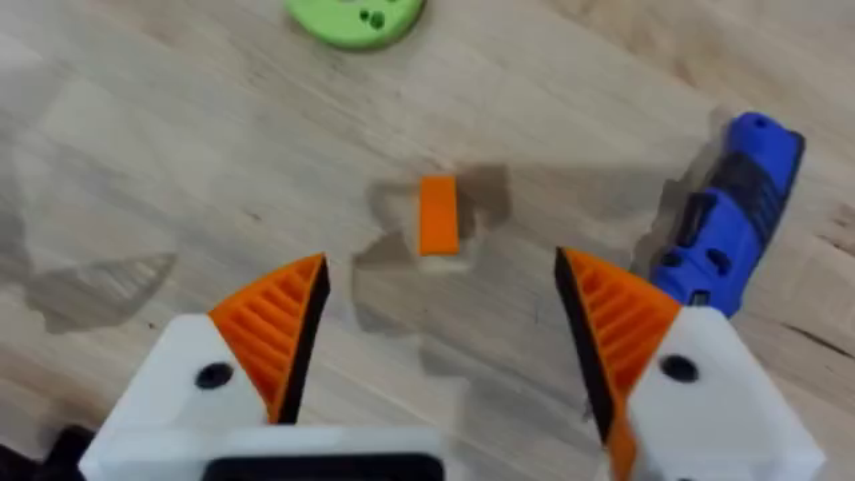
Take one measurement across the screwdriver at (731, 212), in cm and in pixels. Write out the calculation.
True size ~ 5.2 cm
Edges: (693, 192), (773, 235)
Apparent size = sqrt((773 - 693)**2 + (235 - 192)**2) = 91 px
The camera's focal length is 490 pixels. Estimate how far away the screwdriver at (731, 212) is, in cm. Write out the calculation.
Depth = focal length * true size / apparent size = 490 * 5.2 / 91 = 28.0 cm
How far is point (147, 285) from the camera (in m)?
0.339
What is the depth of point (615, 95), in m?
0.318
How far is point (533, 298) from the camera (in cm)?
33.1
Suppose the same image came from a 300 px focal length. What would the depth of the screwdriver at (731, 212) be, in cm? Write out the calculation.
Depth = focal length * true size / apparent size = 300 * 5.2 / 91 = 17.1 cm
